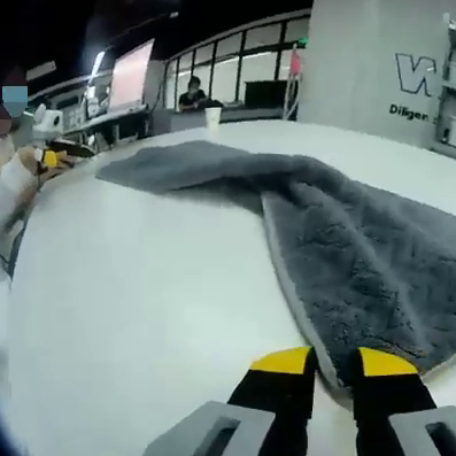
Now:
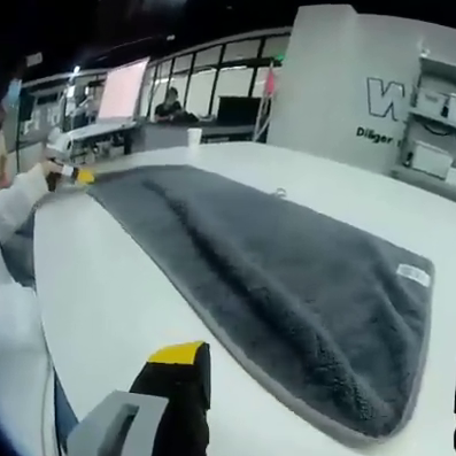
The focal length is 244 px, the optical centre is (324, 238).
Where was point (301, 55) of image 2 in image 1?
[324, 35]
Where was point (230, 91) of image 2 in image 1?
[255, 76]
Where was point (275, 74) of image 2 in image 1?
[298, 55]
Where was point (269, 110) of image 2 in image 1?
[296, 92]
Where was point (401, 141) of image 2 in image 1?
[436, 118]
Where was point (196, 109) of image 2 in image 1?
[222, 96]
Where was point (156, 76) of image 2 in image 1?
[179, 68]
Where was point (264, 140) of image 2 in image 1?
[294, 120]
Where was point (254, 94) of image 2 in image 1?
[280, 78]
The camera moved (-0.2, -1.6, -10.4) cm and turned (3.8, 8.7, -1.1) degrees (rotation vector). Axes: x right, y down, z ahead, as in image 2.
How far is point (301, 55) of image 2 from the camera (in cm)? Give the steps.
Match in image 1: (324, 35)
Lens distortion: too large to triangulate
Depth by eye ≈ 240.6 cm
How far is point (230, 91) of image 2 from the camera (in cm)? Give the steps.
Match in image 1: (255, 76)
Lens distortion: too large to triangulate
Depth by eye ≈ 366.3 cm
